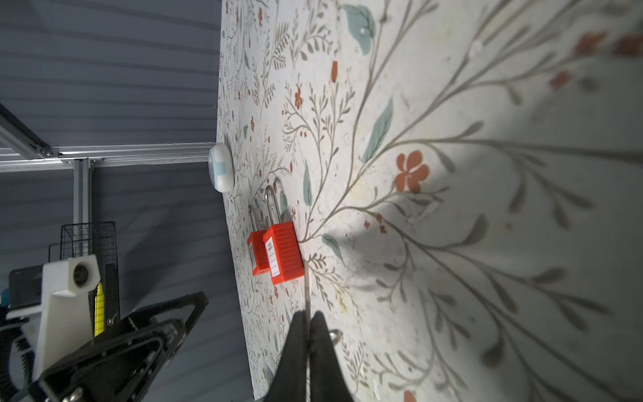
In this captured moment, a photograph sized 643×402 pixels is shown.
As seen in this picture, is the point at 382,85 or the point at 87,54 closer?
the point at 382,85

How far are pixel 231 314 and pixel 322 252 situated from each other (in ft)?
2.200

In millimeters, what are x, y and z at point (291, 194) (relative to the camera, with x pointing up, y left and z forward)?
(1, 17, 197)

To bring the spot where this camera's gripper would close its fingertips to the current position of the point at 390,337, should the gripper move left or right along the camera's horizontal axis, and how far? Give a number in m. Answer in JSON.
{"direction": "right", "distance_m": 0.039}

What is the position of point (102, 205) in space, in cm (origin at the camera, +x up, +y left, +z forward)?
(-2.4, 61.0, 66.1)

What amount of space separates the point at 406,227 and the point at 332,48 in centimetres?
9.4

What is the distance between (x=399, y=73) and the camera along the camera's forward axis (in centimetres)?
8.4

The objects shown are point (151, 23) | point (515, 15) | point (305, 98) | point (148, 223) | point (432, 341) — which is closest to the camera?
point (515, 15)

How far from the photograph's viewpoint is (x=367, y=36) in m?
0.096

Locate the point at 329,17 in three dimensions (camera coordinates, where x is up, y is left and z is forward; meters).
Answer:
(0.087, -0.010, 0.118)

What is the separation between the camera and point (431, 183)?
78mm

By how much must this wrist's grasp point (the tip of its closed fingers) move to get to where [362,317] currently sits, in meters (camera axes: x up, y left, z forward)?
(-0.012, -0.029, 0.029)

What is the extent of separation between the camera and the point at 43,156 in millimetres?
617

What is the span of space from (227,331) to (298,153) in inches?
27.45

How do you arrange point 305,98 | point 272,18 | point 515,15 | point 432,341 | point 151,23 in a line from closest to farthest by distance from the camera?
1. point 515,15
2. point 432,341
3. point 305,98
4. point 272,18
5. point 151,23

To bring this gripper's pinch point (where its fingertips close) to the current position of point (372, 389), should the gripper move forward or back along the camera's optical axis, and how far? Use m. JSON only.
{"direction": "forward", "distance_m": 0.029}

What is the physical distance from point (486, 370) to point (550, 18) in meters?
0.088

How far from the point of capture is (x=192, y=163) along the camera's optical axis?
0.797 meters

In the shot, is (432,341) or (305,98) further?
(305,98)

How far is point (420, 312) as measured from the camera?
0.289ft

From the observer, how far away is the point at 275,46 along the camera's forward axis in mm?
188

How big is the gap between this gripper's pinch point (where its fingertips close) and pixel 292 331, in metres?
0.016

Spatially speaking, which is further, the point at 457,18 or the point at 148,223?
the point at 148,223

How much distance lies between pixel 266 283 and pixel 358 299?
229 mm

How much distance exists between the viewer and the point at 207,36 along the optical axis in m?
0.466

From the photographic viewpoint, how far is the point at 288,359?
0.223ft

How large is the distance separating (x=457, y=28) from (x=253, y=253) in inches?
10.60
